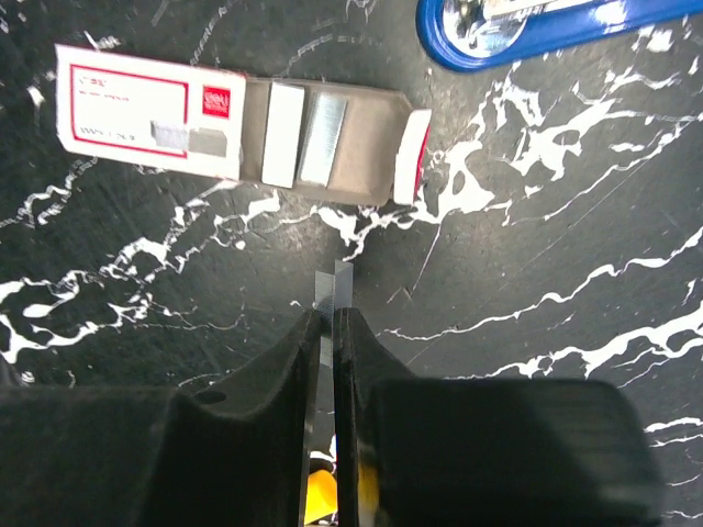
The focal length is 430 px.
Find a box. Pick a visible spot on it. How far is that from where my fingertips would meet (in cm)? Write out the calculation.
Where the fingertips would meet: pixel (328, 316), depth ≈ 14.9 cm
Box: pixel (201, 121), depth ≈ 15.4 cm
Ahead = object depth - fingertip depth = 15.4 - 14.9 = 0.5 cm
Right of the fingertips ≈ -4.6 cm
Down from the fingertips ≈ -6.9 cm
Total distance = √(ahead² + right² + down²) = √(0.5² + (-4.6)² + (-6.9)²) = 8.3 cm
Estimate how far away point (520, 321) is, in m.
0.191
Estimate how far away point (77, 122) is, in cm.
15.5
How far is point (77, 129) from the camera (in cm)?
15.6
